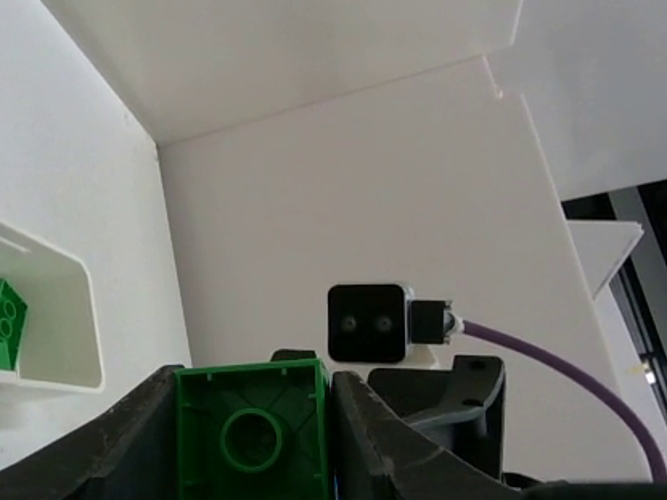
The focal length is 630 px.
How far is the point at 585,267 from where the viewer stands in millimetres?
1878

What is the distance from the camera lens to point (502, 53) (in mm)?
1081

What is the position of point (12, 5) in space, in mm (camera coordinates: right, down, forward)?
(-293, -222, 575)

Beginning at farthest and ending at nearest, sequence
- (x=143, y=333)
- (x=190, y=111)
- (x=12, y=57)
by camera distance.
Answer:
(x=190, y=111) → (x=143, y=333) → (x=12, y=57)

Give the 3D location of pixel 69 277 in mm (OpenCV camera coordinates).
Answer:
(-187, 19, 434)

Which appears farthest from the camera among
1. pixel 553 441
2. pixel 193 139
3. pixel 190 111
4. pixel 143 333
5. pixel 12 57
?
pixel 193 139

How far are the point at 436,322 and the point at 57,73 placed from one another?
509 millimetres

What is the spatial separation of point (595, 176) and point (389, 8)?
99.6 cm

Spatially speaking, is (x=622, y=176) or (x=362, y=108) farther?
(x=622, y=176)

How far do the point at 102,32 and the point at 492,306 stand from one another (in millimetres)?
602

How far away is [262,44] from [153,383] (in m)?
0.766

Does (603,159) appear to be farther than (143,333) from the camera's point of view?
Yes

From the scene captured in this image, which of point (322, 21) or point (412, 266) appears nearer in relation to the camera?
point (322, 21)

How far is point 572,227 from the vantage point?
1.689 m

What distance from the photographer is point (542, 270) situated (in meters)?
0.885

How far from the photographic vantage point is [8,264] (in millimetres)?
395

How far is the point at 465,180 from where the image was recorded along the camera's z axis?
92.4 centimetres

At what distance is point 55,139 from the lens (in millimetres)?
589

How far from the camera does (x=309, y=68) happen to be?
902 mm

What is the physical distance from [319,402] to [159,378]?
34 mm

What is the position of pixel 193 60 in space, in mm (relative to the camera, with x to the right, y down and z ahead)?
(-182, -244, 830)

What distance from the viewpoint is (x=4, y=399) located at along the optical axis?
375 millimetres

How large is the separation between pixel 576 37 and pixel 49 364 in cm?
98.6
